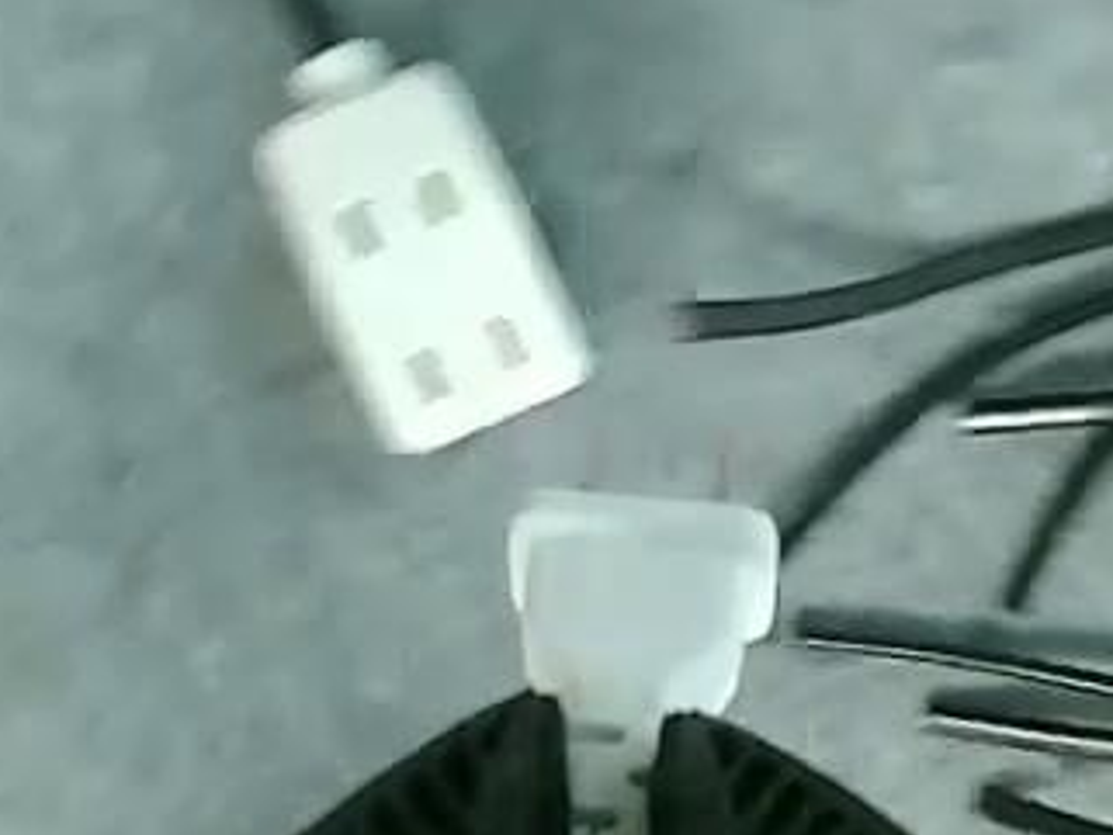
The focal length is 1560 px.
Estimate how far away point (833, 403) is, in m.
0.24
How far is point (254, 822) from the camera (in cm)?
23.3
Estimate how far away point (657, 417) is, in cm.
23.5
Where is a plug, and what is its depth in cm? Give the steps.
Location: (407, 226)
Opposite edges: (320, 57), (501, 420)
Apparent size = sqrt((501 - 320)^2 + (420 - 57)^2) = 406 px
True size: about 5.6 cm
Distance = focal length * true size / apparent size = 1560 * 5.6 / 406 = 21.5 cm
